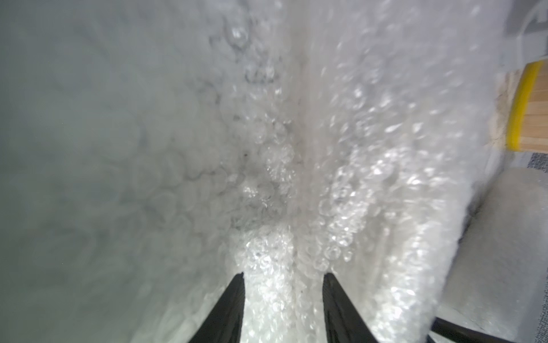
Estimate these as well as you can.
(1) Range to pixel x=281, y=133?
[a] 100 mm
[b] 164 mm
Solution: a
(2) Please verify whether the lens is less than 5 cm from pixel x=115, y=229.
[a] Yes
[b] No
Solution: b
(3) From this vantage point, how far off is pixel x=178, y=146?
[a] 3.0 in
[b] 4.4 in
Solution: a
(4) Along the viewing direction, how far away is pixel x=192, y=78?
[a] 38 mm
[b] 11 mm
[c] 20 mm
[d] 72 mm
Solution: d
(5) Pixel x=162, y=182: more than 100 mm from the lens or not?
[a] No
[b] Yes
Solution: a
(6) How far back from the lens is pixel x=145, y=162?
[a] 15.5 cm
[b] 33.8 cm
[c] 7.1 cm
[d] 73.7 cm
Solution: c
